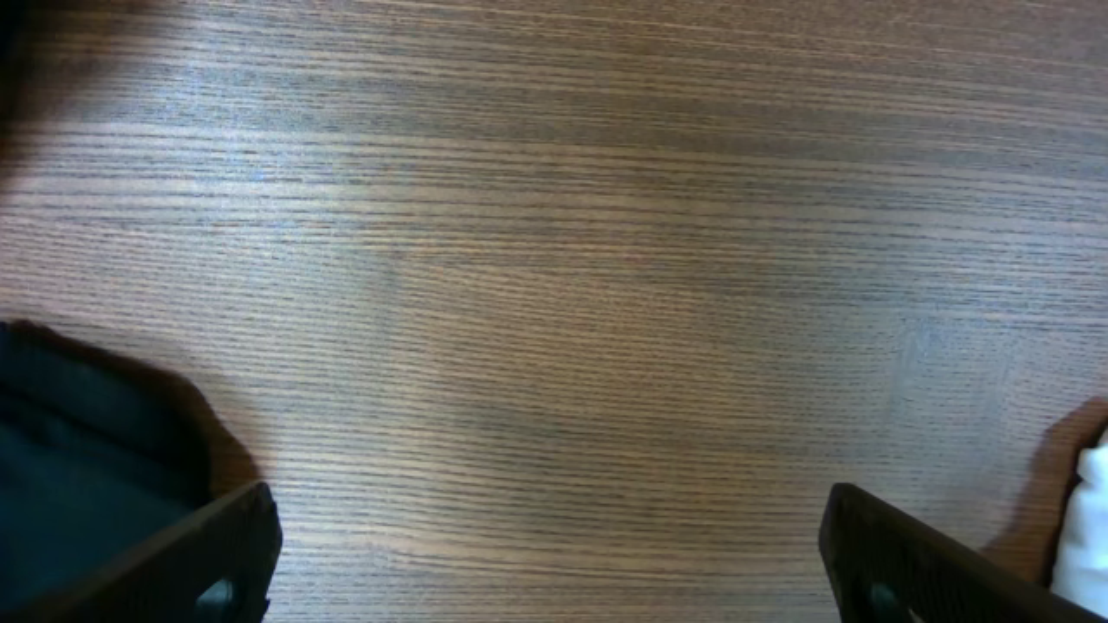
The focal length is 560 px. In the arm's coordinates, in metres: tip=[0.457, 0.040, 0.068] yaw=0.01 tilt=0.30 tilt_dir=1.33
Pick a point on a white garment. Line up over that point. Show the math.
White garment: at (1079, 585)
Where the gripper would land: (534, 381)
Error right in the picture ~ 0.191 m
Error up in the picture ~ -0.075 m
Picture right, in the arm's axes = (cos(yaw), sin(yaw)) = (cos(0.01), sin(0.01)) = (1.000, 0.010)
Picture up, in the arm's axes = (-sin(yaw), cos(yaw)) = (-0.010, 1.000)
Move = error right * picture right + error up * picture up = 0.191 * (1.000, 0.010) + (-0.075) * (-0.010, 1.000) = (0.192, -0.073) m
Goal = tip + move = (0.457, 0.040) + (0.192, -0.073) = (0.649, -0.033) m
Length of the move = sqrt(0.192**2 + (-0.073)**2) = 0.205 m
Lined up before the move (within 0.02 m)? 0.205 >= 0.02, so no
